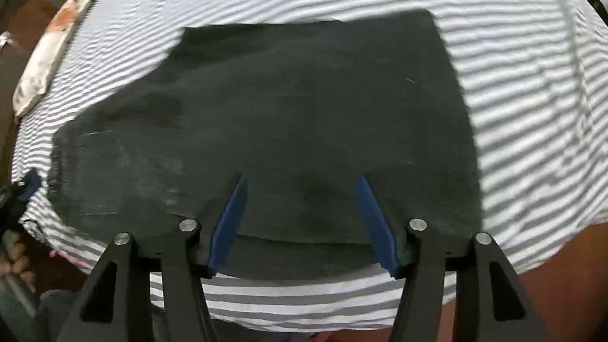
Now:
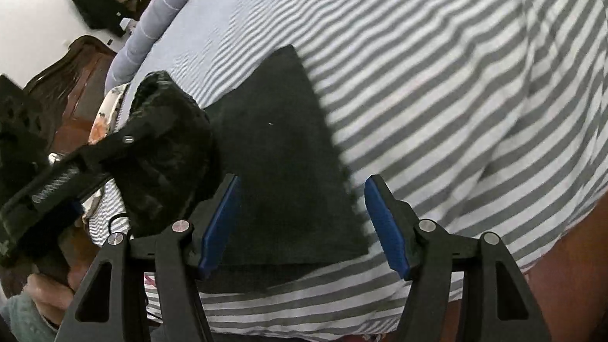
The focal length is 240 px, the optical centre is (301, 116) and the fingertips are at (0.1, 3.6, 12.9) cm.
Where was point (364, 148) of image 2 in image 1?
[487, 139]
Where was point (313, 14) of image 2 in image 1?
out of view
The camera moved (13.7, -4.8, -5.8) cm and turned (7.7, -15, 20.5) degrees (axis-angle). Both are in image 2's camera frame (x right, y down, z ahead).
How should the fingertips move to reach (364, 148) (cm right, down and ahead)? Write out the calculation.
Match in image 1: (487, 139)
Lens distortion: too large to triangulate
Estimated depth: about 16.2 cm
Right of the camera: about 4.4 cm
Down from the camera: about 2.2 cm
From the fingertips = (right, down, depth) - fingertips = (4.4, 2.2, 16.2) - (0.1, 3.6, 12.9) = (4.3, -1.4, 3.3) cm
If I closed now, would that point be between the fingertips? no
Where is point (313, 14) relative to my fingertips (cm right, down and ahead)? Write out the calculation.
Match in image 1: out of view, so can't triangulate
Estimated depth: about 25.4 cm
Right of the camera: about 1.4 cm
Down from the camera: about -11.5 cm
From the fingertips = (right, down, depth) - fingertips = (1.4, -11.5, 25.4) - (0.1, 3.6, 12.9) = (1.3, -15.1, 12.5) cm
If I closed now, would that point be between the fingertips? no
